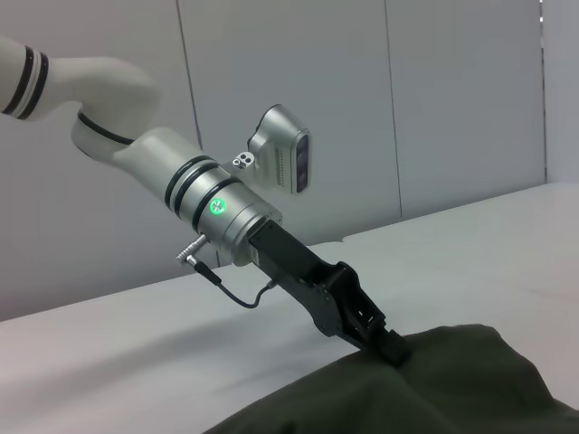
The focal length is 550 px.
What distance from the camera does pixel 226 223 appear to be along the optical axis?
0.463 meters

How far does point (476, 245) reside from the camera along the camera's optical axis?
82.3 centimetres

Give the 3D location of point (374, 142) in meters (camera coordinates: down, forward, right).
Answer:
(-0.146, 1.044, 0.151)

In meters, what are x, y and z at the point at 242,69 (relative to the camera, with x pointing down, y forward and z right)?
(-0.248, 0.911, -0.087)

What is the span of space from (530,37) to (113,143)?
0.985 meters

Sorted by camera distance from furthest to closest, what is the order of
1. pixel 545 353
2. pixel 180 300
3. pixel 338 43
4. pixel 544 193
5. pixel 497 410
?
pixel 544 193 → pixel 338 43 → pixel 180 300 → pixel 545 353 → pixel 497 410

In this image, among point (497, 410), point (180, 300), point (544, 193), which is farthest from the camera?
point (544, 193)

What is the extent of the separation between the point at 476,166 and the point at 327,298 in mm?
831

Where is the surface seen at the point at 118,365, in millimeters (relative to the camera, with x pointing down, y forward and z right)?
(147, 553, -177)

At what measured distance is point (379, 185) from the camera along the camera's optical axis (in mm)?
1063

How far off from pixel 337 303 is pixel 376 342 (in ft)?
0.145

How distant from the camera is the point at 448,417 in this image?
38.1 cm

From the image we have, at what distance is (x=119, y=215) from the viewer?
852 millimetres

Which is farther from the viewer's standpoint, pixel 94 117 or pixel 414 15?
pixel 414 15

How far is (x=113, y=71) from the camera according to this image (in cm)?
47.7

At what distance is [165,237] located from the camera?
886 millimetres

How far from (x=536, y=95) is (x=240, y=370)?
0.975m

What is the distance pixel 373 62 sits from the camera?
101.7 centimetres

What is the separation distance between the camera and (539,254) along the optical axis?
0.741m

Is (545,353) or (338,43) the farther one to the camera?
(338,43)

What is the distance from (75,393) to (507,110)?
100.4cm

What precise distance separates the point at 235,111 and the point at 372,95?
0.273 meters
